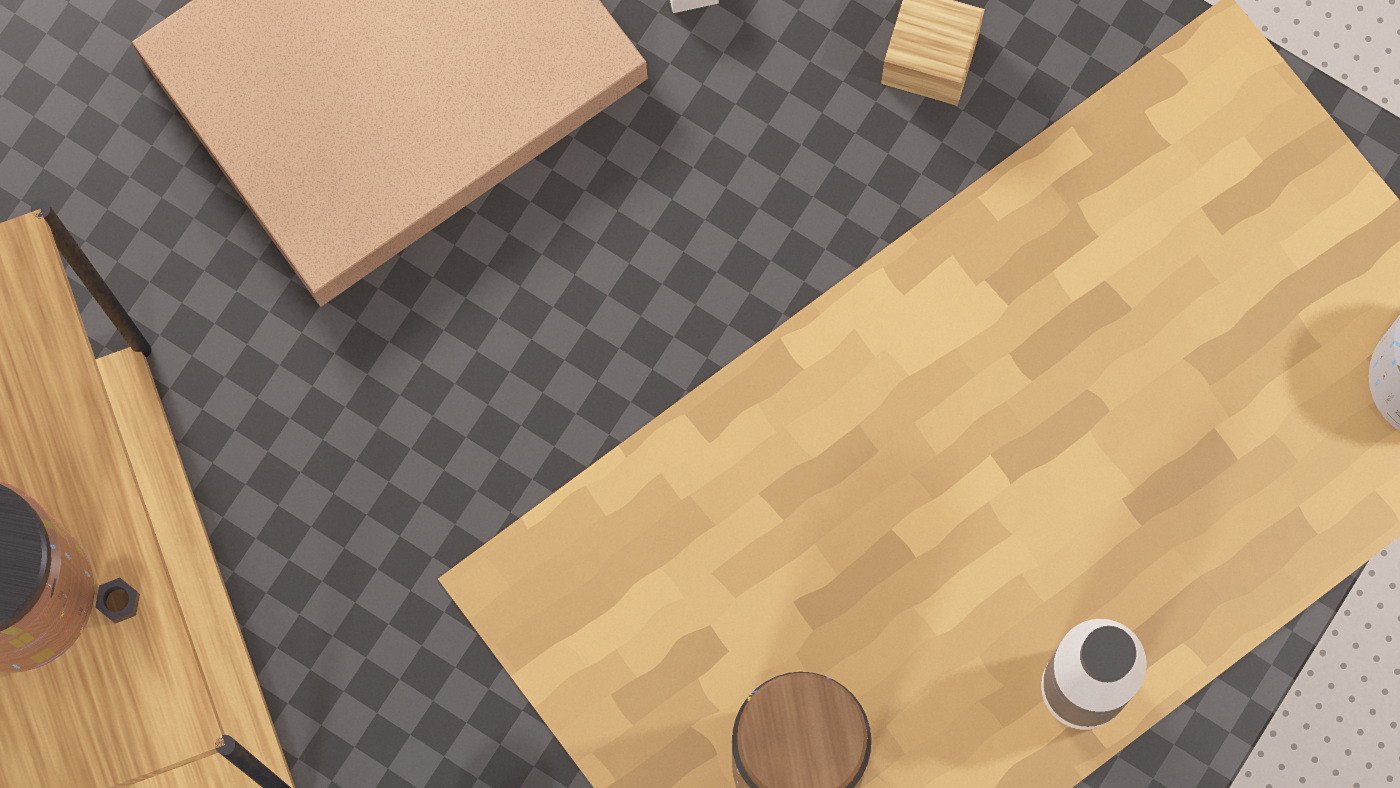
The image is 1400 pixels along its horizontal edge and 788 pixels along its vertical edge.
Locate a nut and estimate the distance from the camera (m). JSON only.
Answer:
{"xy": [109, 589], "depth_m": 1.812}

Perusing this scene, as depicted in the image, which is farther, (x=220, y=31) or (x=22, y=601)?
(x=220, y=31)

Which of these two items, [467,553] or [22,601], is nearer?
[22,601]

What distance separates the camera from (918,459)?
216.4 centimetres

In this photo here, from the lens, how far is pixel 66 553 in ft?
5.715

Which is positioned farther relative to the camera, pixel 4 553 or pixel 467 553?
pixel 467 553

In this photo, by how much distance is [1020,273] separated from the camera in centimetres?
218.7

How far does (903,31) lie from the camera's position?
7.122 feet

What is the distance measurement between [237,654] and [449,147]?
32.8 cm

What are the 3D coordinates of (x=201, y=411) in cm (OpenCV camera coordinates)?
(-30.0, 1.1, 217.6)

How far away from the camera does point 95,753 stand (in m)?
1.803

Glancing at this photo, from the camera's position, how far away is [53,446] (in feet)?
6.023

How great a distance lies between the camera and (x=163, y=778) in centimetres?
211.4

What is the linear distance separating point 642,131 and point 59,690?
22.84 inches

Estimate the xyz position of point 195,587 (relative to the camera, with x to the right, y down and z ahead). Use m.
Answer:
(-0.298, 0.114, 2.137)

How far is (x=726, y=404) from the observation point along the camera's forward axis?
217.2 centimetres

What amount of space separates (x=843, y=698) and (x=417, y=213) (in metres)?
0.409

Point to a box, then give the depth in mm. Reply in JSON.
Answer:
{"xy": [380, 109], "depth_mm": 2176}

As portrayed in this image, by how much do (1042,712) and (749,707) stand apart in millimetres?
227
